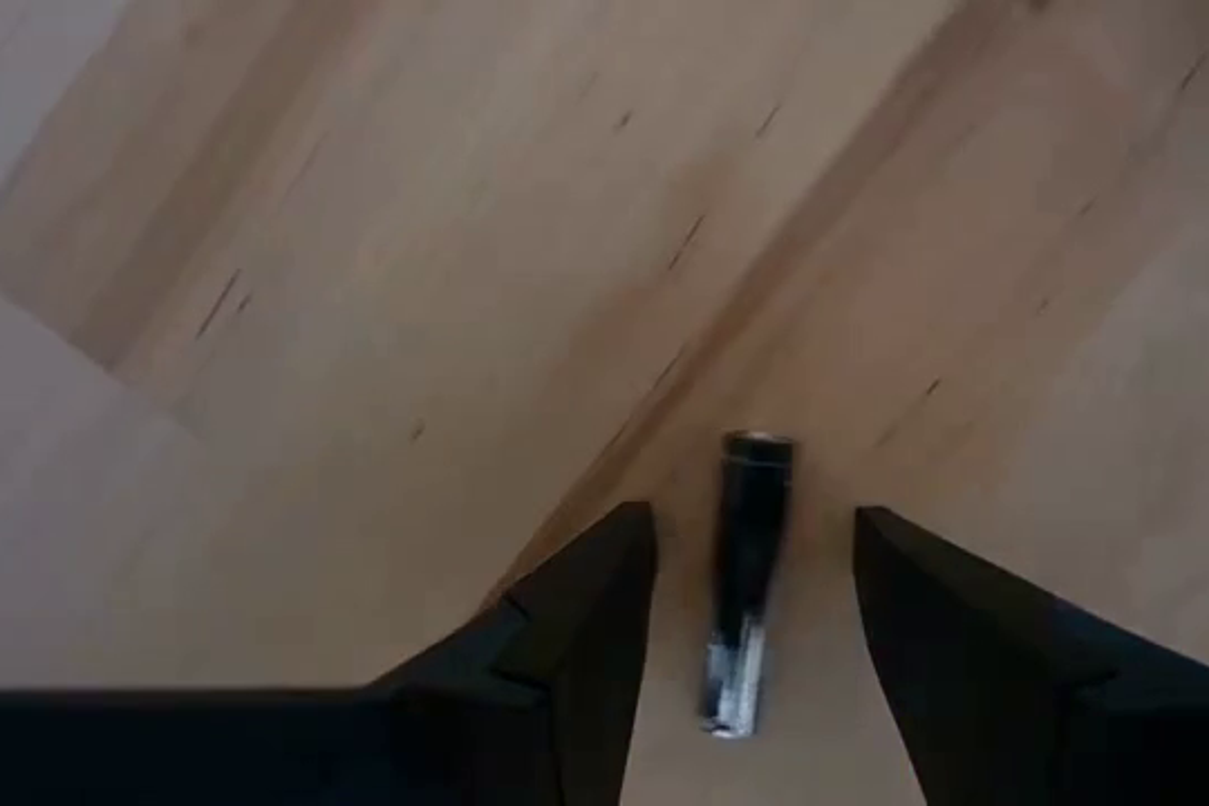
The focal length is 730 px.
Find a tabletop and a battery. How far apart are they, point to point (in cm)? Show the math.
Tabletop: at (408, 269), depth ≈ 10.3 cm
Battery: at (746, 578), depth ≈ 10.6 cm
Gap across the image ≈ 6.6 cm
Depth gap = 10.6 − 10.3 = 0.3 cm
Distance = √(gap across the image² + depth gap²) = √(6.6² + 0.3²) = 6.6 cm
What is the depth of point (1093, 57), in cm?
10.2
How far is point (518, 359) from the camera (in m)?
0.105
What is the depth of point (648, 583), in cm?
10.1
